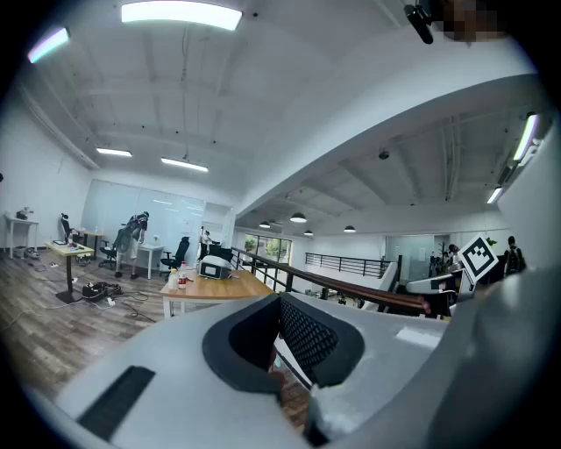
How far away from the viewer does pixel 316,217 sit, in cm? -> 766.9 centimetres.
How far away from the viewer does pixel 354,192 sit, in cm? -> 472.1 centimetres.
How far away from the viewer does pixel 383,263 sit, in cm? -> 509.0 centimetres.
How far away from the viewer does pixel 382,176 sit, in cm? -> 340.5 centimetres.
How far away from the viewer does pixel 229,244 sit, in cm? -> 431.4 centimetres.
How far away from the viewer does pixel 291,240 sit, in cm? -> 796.1 centimetres.
